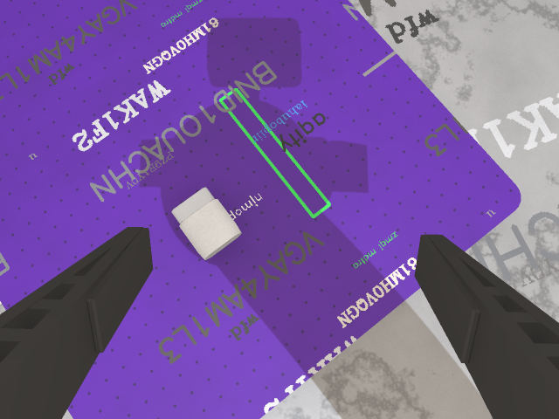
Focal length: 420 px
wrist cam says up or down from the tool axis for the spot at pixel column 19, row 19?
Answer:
up
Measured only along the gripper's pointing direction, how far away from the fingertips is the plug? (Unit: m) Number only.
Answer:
0.115
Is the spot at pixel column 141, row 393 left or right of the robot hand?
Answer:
left
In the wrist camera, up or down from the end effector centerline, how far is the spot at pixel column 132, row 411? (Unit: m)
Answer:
0.132 down
